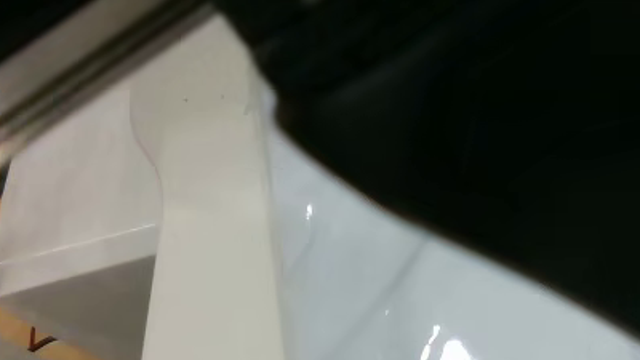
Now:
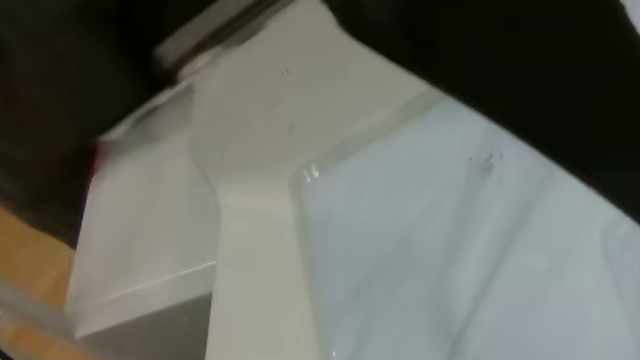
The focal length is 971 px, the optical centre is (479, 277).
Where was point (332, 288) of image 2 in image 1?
[296, 299]
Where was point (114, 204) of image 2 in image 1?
[46, 154]
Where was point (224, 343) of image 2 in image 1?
[170, 351]
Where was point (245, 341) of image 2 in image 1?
[194, 351]
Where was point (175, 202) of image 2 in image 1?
[112, 158]
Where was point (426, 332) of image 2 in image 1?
[404, 359]
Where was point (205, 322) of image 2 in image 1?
[140, 288]
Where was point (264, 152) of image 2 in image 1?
[223, 134]
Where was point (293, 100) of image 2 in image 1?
[258, 77]
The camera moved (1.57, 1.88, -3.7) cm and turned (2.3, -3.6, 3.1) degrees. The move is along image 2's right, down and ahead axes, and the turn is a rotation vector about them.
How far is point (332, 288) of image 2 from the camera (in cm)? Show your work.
Match in image 1: (296, 299)
Lens distortion: small
With the camera's turn undone = (296, 299) rotated by (-2.3, 3.6, -3.1) degrees = (361, 346)
Parallax in y = 346 − 288 = 58 px
Pixels from centre = 346 − 277 = 69 px
Depth = (focal length × move down − pixels from centre × move ahead) / parallax = (971 × 1.88 − 69 × (-3.7)) / 58 = (1825.48 − (-255.3)) / 58 = 2080.78 / 58 = 35.9 cm
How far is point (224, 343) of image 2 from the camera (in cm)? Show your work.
Match in image 1: (170, 351)
Lens distortion: small
With the camera's turn undone = (170, 351) rotated by (-2.3, 3.6, -3.1) degrees = (240, 403)
Parallax in y = 403 − 343 = 60 px
Pixels from centre = 403 − 277 = 126 px
Depth = (focal length × move down − pixels from centre × move ahead) / parallax = (971 × 1.88 − 126 × (-3.7)) / 60 = (1825.48 − (-466.2)) / 60 = 2291.68 / 60 = 38.2 cm
